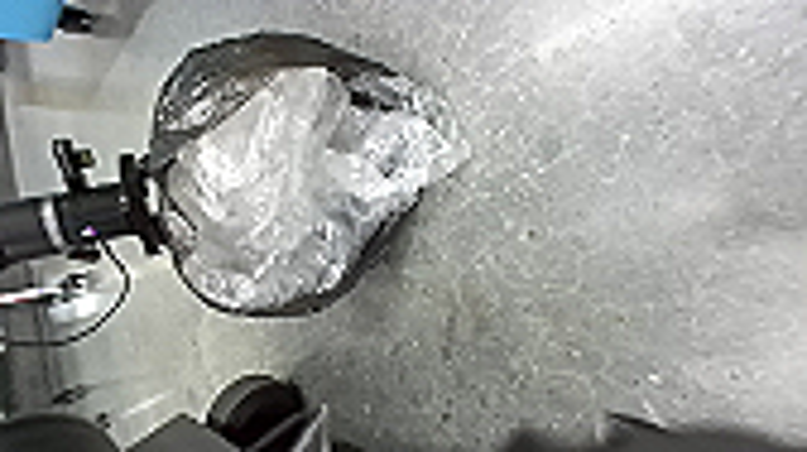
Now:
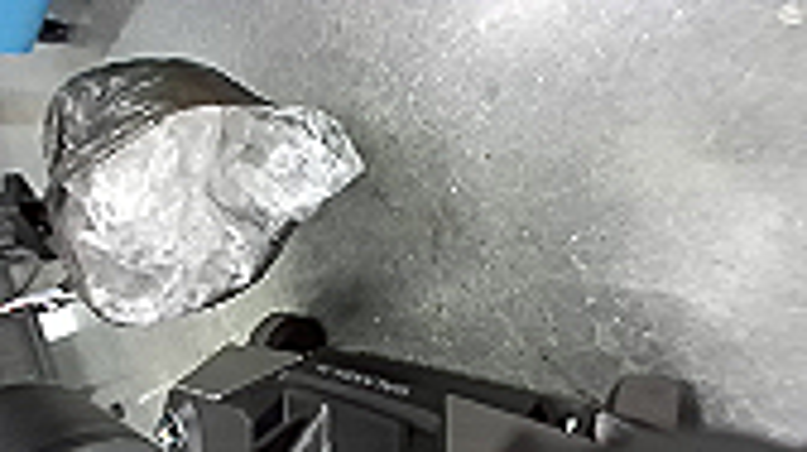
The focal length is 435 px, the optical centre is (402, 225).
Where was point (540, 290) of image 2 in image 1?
[589, 436]
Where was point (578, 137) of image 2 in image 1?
[677, 232]
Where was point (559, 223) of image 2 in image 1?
[632, 352]
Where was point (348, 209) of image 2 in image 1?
hidden
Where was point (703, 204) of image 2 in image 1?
out of view
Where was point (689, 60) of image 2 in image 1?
out of view
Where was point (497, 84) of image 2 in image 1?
[558, 137]
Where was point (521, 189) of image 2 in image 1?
[577, 290]
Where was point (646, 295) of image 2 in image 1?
out of view
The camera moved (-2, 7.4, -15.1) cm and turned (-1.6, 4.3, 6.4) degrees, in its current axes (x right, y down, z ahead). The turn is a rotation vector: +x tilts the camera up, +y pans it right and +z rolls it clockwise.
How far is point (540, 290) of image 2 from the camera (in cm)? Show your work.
Match in image 1: (589, 436)
Lens distortion: small
Without the rotation = (589, 436) rotated by (1.6, -4.3, -6.4) degrees = (570, 396)
Disparity in y = 396 − 290 = 106 px
Pixels from centre = 396 − 225 = 171 px
Depth = (focal length × move down − pixels from centre × move ahead) ÷ disparity = (435 × 7.4 − 171 × (-15.1)) ÷ 106 = (3219 − (-2582.1)) ÷ 106 = 5801.1 ÷ 106 = 54.7 cm
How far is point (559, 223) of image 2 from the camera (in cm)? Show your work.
Match in image 1: (632, 352)
Lens distortion: small
Without the rotation = (632, 352) rotated by (1.6, -4.3, -6.4) degrees = (602, 311)
Disparity in y = 311 − 223 = 88 px
Pixels from centre = 311 − 225 = 86 px
Depth = (focal length × move down − pixels from centre × move ahead) ÷ disparity = (435 × 7.4 − 86 × (-15.1)) ÷ 88 = (3219 − (-1298.6)) ÷ 88 = 4517.6 ÷ 88 = 51.3 cm
